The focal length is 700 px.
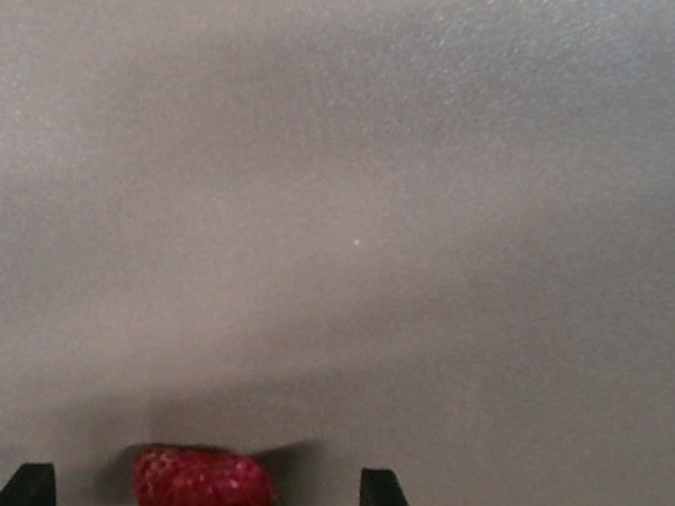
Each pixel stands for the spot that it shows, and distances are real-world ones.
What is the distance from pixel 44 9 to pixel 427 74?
0.084 m

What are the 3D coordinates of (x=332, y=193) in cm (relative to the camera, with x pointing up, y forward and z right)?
(1.3, 15.9, -0.2)

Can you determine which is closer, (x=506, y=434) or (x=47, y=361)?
(x=47, y=361)

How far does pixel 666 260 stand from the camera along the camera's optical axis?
0.586 ft

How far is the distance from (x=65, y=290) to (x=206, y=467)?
0.051m

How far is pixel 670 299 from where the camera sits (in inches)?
7.12

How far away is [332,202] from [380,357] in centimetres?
3.9

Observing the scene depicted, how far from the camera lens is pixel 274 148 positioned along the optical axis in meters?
0.155

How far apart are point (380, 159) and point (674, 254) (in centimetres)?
7.7

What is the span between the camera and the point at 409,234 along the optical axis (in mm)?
165

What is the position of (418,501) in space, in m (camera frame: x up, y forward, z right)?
(-0.062, 0.178, 0.020)

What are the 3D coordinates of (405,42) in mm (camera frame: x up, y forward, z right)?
(46, 156, 15)

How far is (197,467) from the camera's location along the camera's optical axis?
15.4 cm

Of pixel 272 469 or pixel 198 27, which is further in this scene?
pixel 272 469

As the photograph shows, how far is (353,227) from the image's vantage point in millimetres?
162

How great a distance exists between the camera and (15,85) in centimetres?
14.1

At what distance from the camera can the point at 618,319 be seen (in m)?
0.179

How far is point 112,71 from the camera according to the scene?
0.145m

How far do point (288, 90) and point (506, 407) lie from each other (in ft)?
0.306

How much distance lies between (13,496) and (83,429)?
0.028 meters

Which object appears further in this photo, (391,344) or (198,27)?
(391,344)
